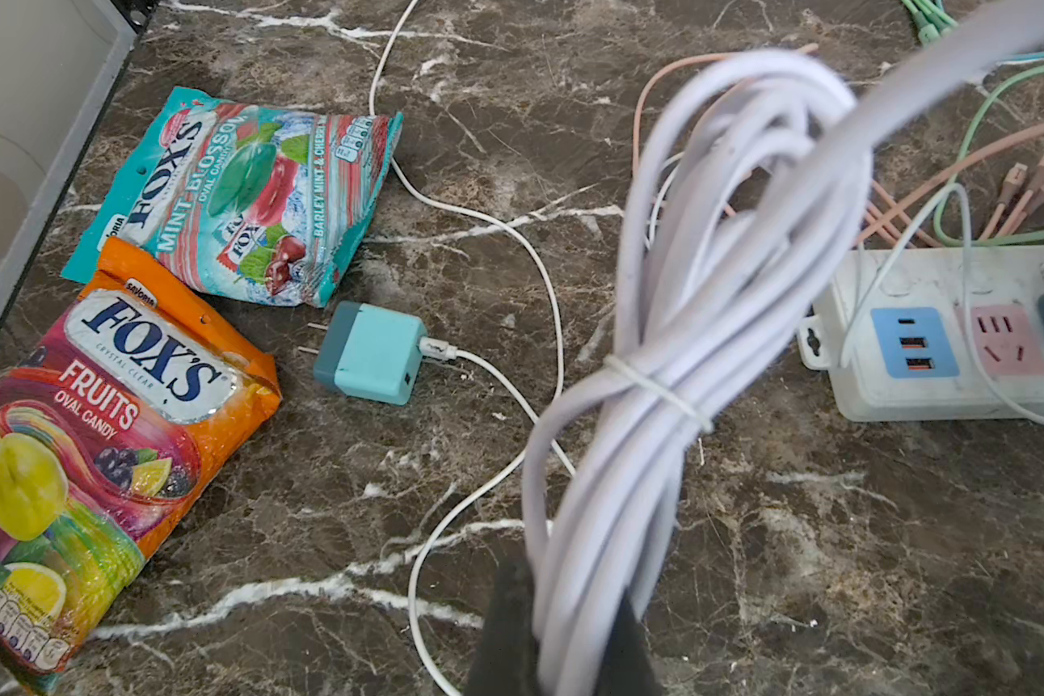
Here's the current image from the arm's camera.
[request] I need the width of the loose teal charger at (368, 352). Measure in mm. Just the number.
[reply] 49
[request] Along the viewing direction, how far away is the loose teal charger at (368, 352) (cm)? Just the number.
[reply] 26.9
